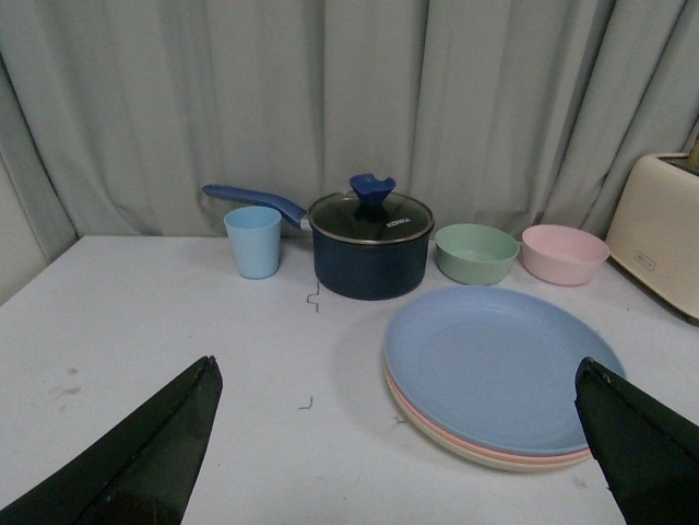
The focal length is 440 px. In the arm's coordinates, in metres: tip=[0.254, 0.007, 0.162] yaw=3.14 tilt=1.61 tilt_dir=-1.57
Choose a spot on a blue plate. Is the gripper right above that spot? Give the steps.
Blue plate: at (484, 358)
Where the gripper would land: below the picture
Gap right in the picture ~ 0.145 m
Gap up in the picture ~ 0.285 m
Picture right, in the arm's axes = (cos(yaw), sin(yaw)) = (cos(3.14), sin(3.14)) = (-1.000, 0.002)
Picture up, in the arm's axes = (-sin(yaw), cos(yaw)) = (-0.002, -1.000)
Move = gap right * picture right + gap up * picture up = 0.145 * (-1.000, 0.002) + 0.285 * (-0.002, -1.000) = (-0.146, -0.285) m
Target = tip + move = (0.254, 0.007) + (-0.146, -0.285) = (0.108, -0.278) m
Distance to move = sqrt((-0.146)**2 + (-0.285)**2) = 0.320 m
Lined up (within 0.02 m)? 0.320 >= 0.02, so no
